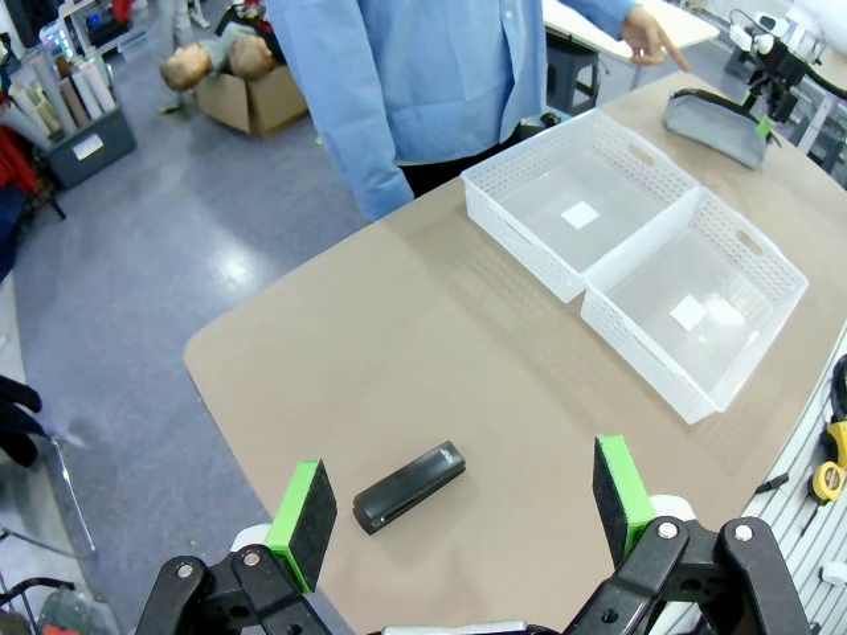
> Estimate the physical length of the stapler from the picture. No need to be exact.
About 0.12 metres, I think.
> In three-dimensional space, how far apart are the pouch at (x=715, y=123) and the stapler at (x=409, y=486)? No need to be exact.
approx 0.83 metres
> Give me the depth of the pouch. No need to be exact.
I'd say 0.73 metres.
